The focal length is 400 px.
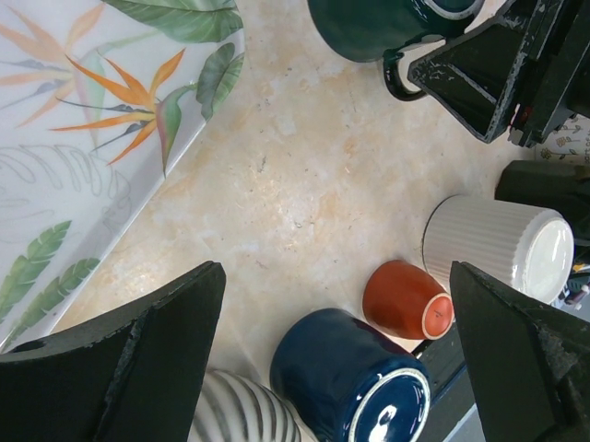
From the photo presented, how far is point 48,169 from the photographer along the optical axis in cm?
21.2

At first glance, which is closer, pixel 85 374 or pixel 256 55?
pixel 85 374

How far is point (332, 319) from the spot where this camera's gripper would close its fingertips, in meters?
0.161

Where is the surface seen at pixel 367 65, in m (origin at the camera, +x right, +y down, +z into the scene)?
(0.056, -0.119, 0.299)

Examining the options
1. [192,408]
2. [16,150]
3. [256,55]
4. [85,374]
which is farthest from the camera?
[256,55]

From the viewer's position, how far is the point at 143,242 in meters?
0.244

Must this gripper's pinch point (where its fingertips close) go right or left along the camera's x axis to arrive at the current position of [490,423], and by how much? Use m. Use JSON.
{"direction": "right", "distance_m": 0.039}

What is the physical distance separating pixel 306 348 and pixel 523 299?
20.2cm

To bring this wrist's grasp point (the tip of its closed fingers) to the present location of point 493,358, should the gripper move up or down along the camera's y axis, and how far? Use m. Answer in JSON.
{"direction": "down", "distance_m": 0.019}

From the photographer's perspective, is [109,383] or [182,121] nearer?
[109,383]

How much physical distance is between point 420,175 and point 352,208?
0.259 feet

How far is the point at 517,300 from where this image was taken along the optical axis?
0.321ft

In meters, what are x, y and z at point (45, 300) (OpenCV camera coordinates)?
(-0.127, 0.041, 0.217)

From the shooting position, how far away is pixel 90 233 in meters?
0.225

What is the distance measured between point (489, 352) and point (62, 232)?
8.28 inches

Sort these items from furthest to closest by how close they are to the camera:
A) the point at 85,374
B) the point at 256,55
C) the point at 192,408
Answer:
the point at 256,55 > the point at 192,408 > the point at 85,374

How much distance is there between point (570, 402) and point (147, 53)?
0.783ft

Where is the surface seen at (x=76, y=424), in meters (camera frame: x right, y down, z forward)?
(-0.036, 0.034, 0.069)

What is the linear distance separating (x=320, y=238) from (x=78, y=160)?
0.163 m

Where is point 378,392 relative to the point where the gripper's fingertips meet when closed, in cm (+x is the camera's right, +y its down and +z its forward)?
(3.5, 8.5, 8.8)

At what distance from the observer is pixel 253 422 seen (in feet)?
0.726

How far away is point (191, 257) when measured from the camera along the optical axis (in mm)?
259

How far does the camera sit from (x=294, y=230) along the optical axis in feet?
0.956

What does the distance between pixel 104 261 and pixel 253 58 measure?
15.1cm

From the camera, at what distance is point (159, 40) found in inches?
8.91

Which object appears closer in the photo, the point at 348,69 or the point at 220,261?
the point at 220,261

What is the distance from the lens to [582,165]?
15.13 inches
